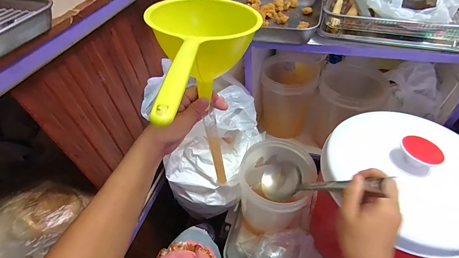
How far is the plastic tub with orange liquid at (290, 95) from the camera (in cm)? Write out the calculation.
Edges: (295, 52), (277, 137)
Physical size ≈ 28.0 cm
Apparent size = √((295 - 277)² + (137 - 52)²) = 87 px
Focal length ≈ 250 px
Distance = focal length · physical size / apparent size = 250 · 28.0 / 87 = 80.5 cm
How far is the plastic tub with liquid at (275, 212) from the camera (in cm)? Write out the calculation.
Edges: (275, 139), (275, 231)
Physical size ≈ 22.7 cm
Apparent size = 231 - 139 = 92 px
Distance = focal length · physical size / apparent size = 250 · 22.7 / 92 = 61.7 cm
